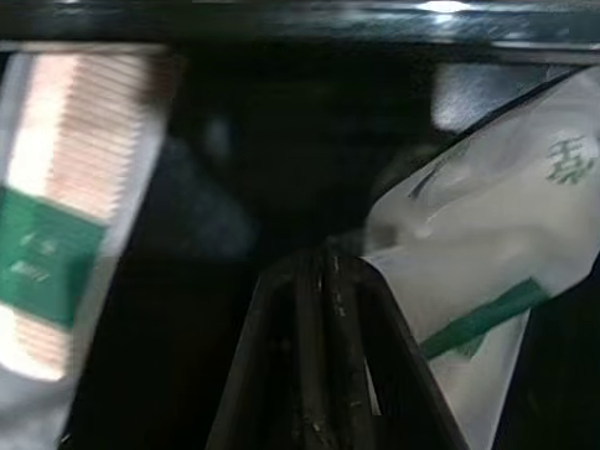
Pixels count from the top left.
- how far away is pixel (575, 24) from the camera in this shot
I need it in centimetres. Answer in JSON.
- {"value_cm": 13.3}
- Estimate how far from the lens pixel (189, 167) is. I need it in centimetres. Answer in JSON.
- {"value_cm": 18.9}
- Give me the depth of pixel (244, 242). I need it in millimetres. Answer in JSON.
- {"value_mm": 191}
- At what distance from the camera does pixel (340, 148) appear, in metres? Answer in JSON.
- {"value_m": 0.187}
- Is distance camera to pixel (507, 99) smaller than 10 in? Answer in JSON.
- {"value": true}
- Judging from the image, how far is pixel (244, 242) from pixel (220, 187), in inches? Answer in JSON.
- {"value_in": 0.5}
